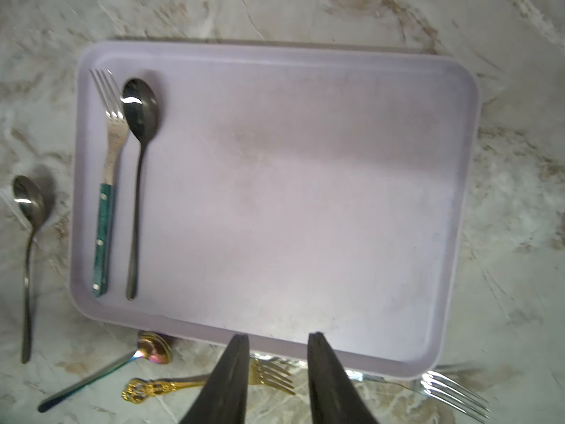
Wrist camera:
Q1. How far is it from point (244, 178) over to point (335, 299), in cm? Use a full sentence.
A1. The real-world distance between point (244, 178) and point (335, 299) is approximately 14 cm.

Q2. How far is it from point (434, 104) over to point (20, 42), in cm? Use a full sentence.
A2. The real-world distance between point (434, 104) and point (20, 42) is approximately 44 cm.

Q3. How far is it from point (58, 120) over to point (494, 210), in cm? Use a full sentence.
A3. The real-world distance between point (58, 120) and point (494, 210) is approximately 45 cm.

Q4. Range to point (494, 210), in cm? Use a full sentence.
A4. Measured from the camera, point (494, 210) is 22 cm away.

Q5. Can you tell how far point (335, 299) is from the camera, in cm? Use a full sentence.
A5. The estimated depth of point (335, 299) from the camera is 23 cm.

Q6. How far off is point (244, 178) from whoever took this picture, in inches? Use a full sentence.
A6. The camera is separated from point (244, 178) by 9 in.

